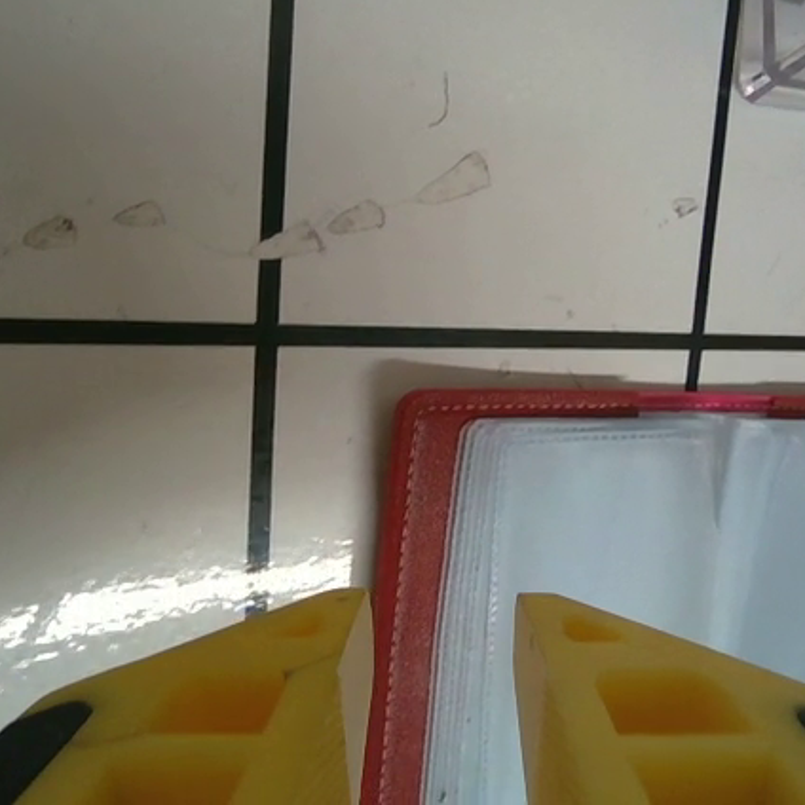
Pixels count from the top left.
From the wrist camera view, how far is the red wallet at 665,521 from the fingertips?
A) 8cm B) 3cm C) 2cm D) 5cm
A
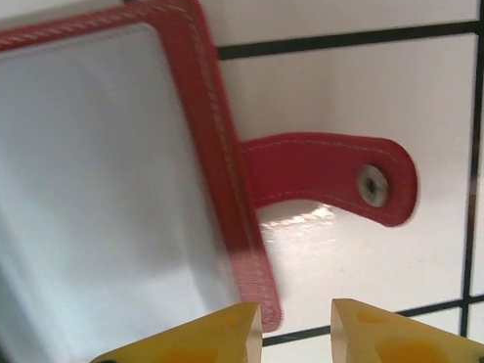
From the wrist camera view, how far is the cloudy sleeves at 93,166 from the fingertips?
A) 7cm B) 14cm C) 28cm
A
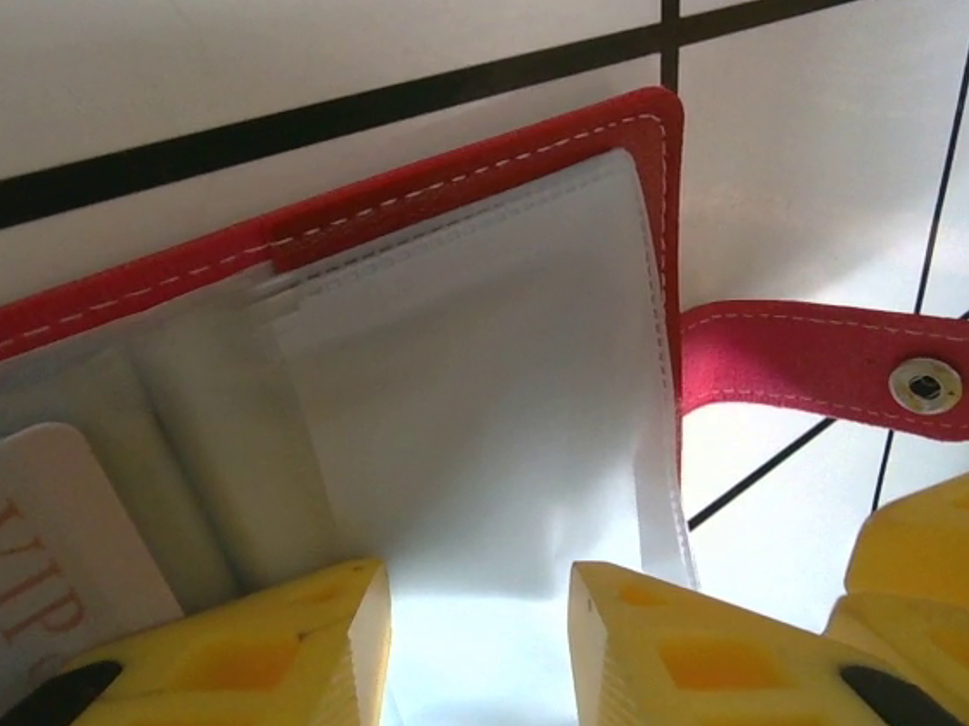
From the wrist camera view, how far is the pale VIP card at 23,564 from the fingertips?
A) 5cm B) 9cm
A
